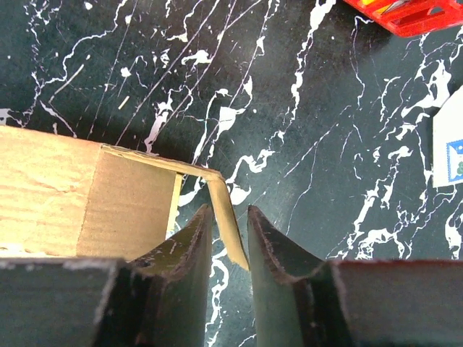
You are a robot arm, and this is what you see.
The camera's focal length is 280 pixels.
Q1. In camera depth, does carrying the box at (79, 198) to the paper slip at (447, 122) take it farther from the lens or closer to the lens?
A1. farther

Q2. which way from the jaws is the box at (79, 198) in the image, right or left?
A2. left

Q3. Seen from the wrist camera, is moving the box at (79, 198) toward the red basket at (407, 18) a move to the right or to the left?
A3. right

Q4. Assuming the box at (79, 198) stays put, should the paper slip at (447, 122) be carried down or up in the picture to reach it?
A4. down

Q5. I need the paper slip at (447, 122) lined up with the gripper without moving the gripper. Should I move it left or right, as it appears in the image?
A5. left

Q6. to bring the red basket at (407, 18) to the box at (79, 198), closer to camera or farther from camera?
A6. closer

